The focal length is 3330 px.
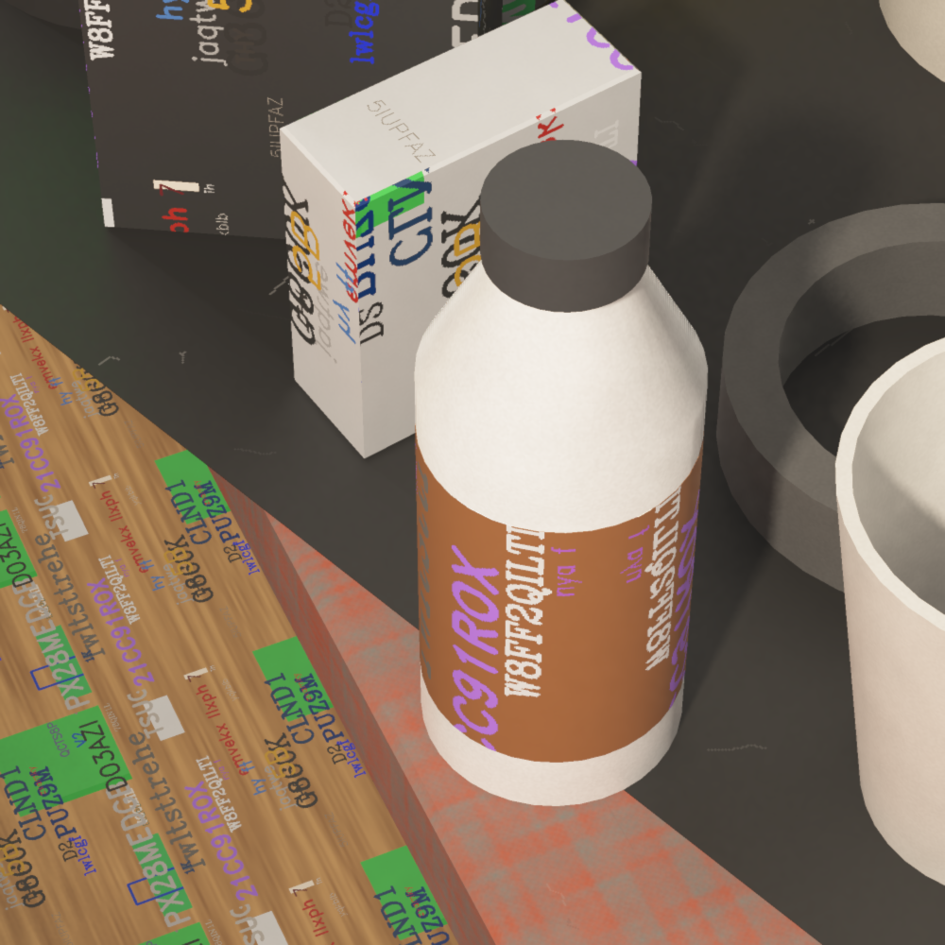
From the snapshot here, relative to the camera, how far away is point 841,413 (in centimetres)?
74.2

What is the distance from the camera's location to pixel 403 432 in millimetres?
734

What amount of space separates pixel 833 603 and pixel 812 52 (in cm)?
17.4

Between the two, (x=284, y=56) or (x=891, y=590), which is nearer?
(x=891, y=590)

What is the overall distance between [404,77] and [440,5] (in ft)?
0.089

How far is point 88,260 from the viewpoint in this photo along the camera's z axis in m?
0.773

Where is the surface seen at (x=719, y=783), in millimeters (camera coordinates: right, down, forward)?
(50, 63, 676)

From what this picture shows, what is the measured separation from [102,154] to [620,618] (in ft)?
0.657

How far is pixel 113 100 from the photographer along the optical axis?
2.455ft

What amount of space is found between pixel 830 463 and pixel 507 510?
0.386 feet

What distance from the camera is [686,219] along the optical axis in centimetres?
78.2

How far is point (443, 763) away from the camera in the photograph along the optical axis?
0.679 m

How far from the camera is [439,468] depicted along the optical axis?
61.1cm

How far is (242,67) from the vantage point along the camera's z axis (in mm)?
737

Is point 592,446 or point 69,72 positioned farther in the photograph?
point 69,72

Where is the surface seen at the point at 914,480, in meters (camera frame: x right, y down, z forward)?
(0.086, 0.002, 0.646)

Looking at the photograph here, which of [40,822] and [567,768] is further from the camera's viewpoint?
[40,822]
